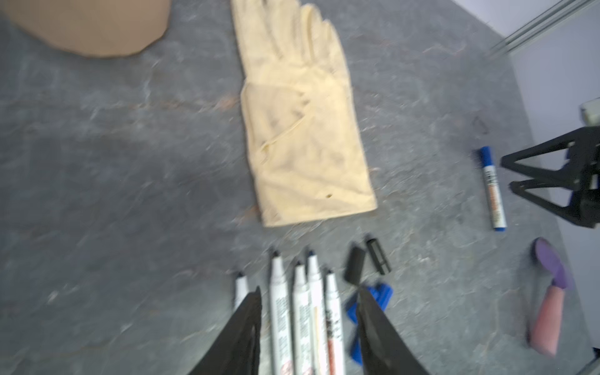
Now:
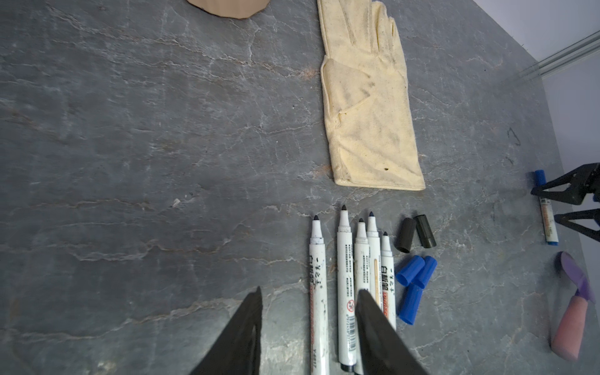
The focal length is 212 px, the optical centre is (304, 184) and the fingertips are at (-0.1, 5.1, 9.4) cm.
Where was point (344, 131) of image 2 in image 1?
[273, 163]
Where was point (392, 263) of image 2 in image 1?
[339, 304]
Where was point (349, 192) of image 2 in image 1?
[285, 232]
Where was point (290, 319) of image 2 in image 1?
out of view
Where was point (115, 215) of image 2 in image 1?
out of view
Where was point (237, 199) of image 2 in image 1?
[137, 274]
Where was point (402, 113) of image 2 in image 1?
[345, 127]
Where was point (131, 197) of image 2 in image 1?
out of view
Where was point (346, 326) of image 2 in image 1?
out of view
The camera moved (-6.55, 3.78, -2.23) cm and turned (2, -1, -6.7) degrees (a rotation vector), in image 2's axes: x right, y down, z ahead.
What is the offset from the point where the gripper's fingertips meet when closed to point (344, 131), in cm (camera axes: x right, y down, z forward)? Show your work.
Match in image 1: (273, 163)
Lens distortion: small
With the camera's turn undone = (273, 163) rotated by (-2, 1, 6.7) degrees = (279, 167)
Shift in x = 279 − 344 = -65 px
Pixels from centre = 279 − 304 = -25 px
Depth = (focal length × move right − pixels from centre × move ahead) / shift = (212 × (-6.55) − (-25) × (-2.23)) / (-65) = (-1388.6 − 55.75) / (-65) = -1444.35 / (-65) = 22.2 cm
Right of the camera ≈ 4.3 cm
Down from the camera ≈ -5.2 cm
From the fingertips = (right, down, depth) − fingertips = (4.3, -5.2, 22.2) − (-0.1, 5.1, 9.4) = (4.4, -10.3, 12.8) cm
If I closed now, would that point be between the fingertips? no
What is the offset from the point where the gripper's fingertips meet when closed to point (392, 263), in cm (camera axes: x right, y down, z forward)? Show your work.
Match in image 1: (339, 304)
Lens distortion: small
With the camera's turn undone = (339, 304) rotated by (-2, 1, 6.7) degrees = (329, 318)
Shift in x = 329 − 392 = -63 px
Pixels from centre = 329 − 304 = 25 px
Depth = (focal length × move right − pixels from centre × move ahead) / shift = (212 × (-6.55) − 25 × (-2.23)) / (-63) = (-1388.6 − (-55.75)) / (-63) = -1332.85 / (-63) = 21.2 cm
Right of the camera ≈ 8.9 cm
Down from the camera ≈ 7.4 cm
From the fingertips = (right, down, depth) − fingertips = (8.9, 7.4, 21.2) − (-0.1, 5.1, 9.4) = (9.0, 2.3, 11.8) cm
If I closed now, would that point be between the fingertips? no
